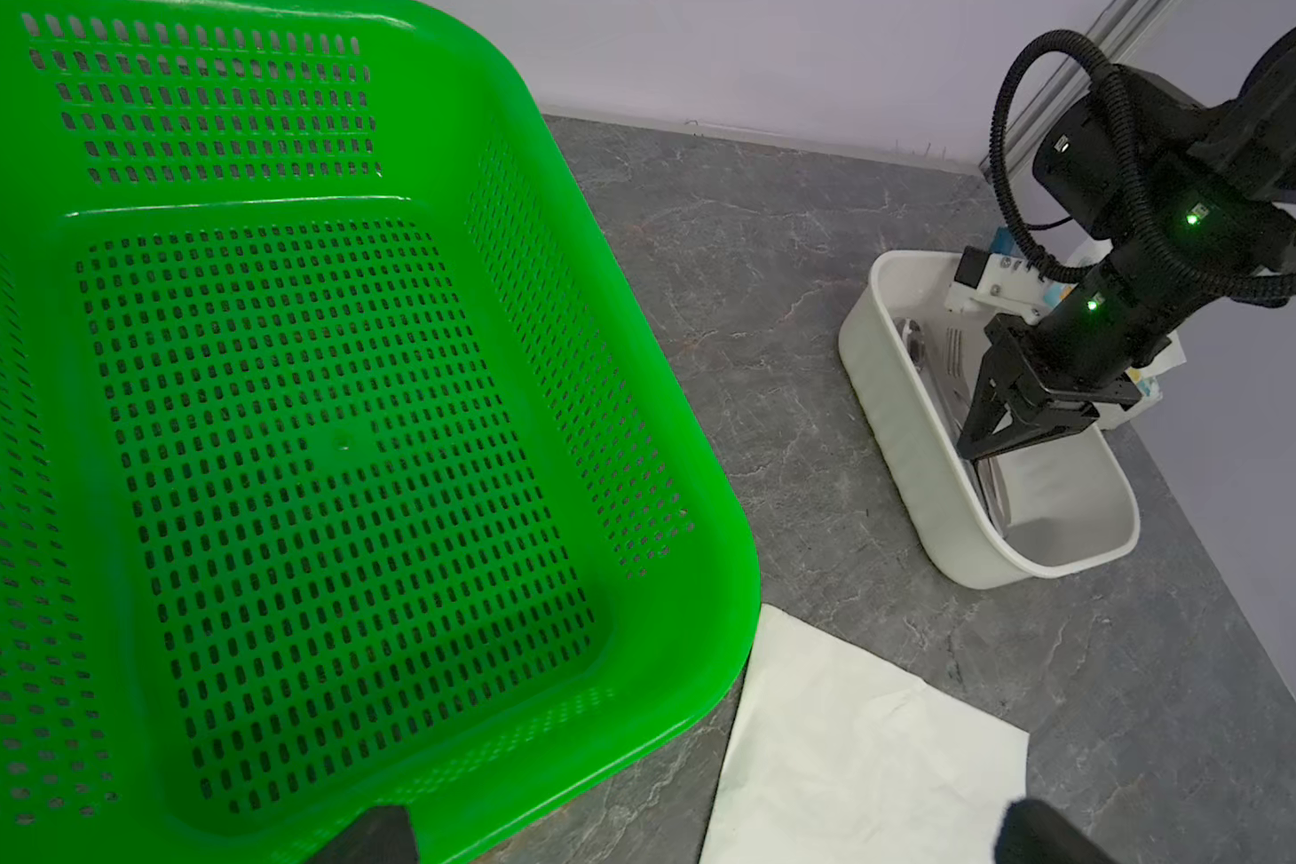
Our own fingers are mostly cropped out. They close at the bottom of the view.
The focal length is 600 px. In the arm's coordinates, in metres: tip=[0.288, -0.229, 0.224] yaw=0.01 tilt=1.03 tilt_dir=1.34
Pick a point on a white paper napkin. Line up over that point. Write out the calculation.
White paper napkin: pixel (844, 852)
Going straight down, the gripper lands at: (512, 861)
Offset right in the picture ≈ 0.170 m
Offset up in the picture ≈ 0.002 m
Picture right, in the arm's axes = (cos(yaw), sin(yaw)) = (cos(0.01), sin(0.01)) = (1.000, 0.010)
Picture up, in the arm's axes = (-sin(yaw), cos(yaw)) = (-0.010, 1.000)
Move = offset right × picture right + offset up × picture up = 0.170 × (1.000, 0.010) + 0.002 × (-0.010, 1.000) = (0.170, 0.004) m
New position = tip + move = (0.288, -0.229) + (0.170, 0.004) = (0.458, -0.225) m
Distance to move = √(0.170² + 0.004²) = 0.170 m
Lined up before the move (within 0.02 m)? 0.170 ≥ 0.02, so no
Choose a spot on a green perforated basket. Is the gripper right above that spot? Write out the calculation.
Green perforated basket: pixel (660, 392)
Going straight down, the gripper lands at: (512, 861)
Offset right in the picture ≈ 0.030 m
Offset up in the picture ≈ 0.173 m
Picture right, in the arm's axes = (cos(yaw), sin(yaw)) = (cos(0.01), sin(0.01)) = (1.000, 0.010)
Picture up, in the arm's axes = (-sin(yaw), cos(yaw)) = (-0.010, 1.000)
Move = offset right × picture right + offset up × picture up = 0.030 × (1.000, 0.010) + 0.173 × (-0.010, 1.000) = (0.028, 0.173) m
New position = tip + move = (0.288, -0.229) + (0.028, 0.173) = (0.316, -0.056) m
Distance to move = √(0.028² + 0.173²) = 0.175 m
Lined up (within 0.02 m)? 0.175 ≥ 0.02, so no
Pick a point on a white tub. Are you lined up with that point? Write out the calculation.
White tub: pixel (917, 494)
Going straight down, the gripper lands at: (512, 861)
Offset right in the picture ≈ 0.241 m
Offset up in the picture ≈ 0.205 m
Picture right, in the arm's axes = (cos(yaw), sin(yaw)) = (cos(0.01), sin(0.01)) = (1.000, 0.010)
Picture up, in the arm's axes = (-sin(yaw), cos(yaw)) = (-0.010, 1.000)
Move = offset right × picture right + offset up × picture up = 0.241 × (1.000, 0.010) + 0.205 × (-0.010, 1.000) = (0.239, 0.207) m
New position = tip + move = (0.288, -0.229) + (0.239, 0.207) = (0.527, -0.022) m
Distance to move = √(0.239² + 0.207²) = 0.316 m
Lined up (within 0.02 m)? 0.316 ≥ 0.02, so no
